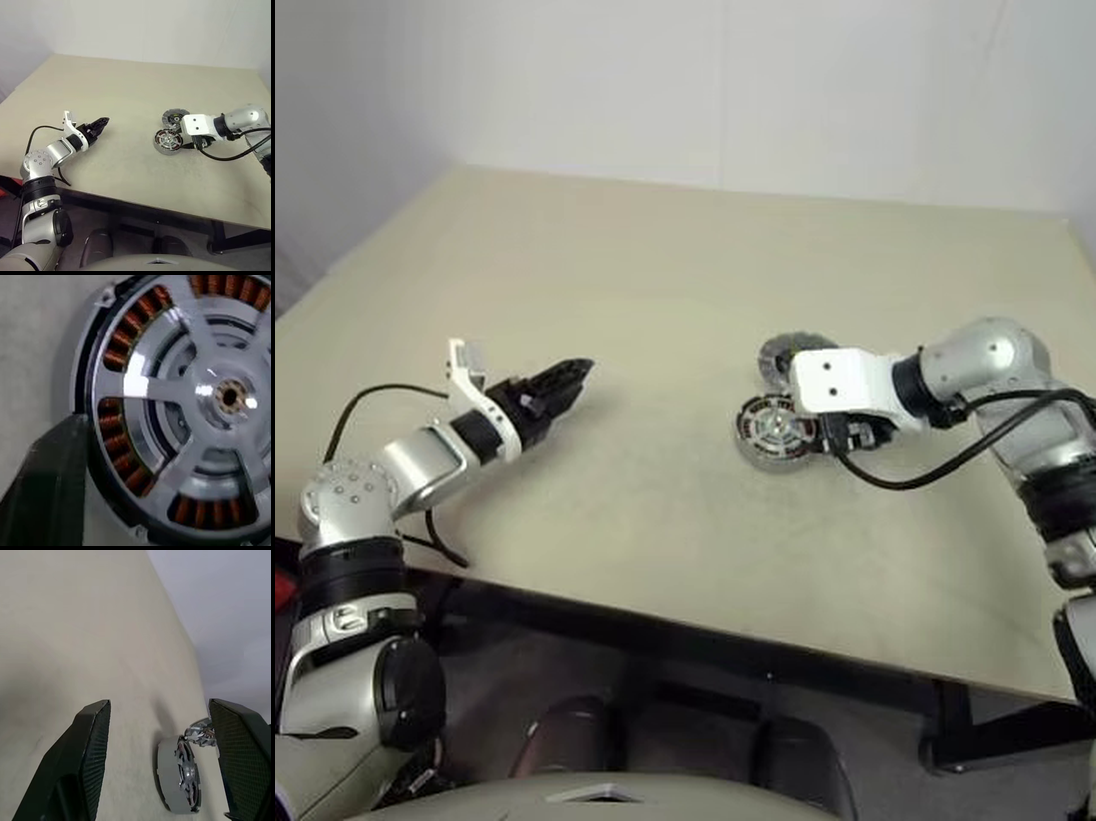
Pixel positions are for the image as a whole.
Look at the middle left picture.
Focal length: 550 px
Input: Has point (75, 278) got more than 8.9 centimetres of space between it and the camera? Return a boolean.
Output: True
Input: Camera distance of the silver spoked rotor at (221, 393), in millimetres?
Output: Maybe 138 millimetres.
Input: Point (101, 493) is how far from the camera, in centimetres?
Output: Approximately 14.0 centimetres.
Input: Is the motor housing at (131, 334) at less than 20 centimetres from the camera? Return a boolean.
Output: True
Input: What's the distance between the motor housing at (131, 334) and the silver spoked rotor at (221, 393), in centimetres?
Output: Close to 2.7 centimetres.
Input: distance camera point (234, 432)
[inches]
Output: Around 5.4 inches.
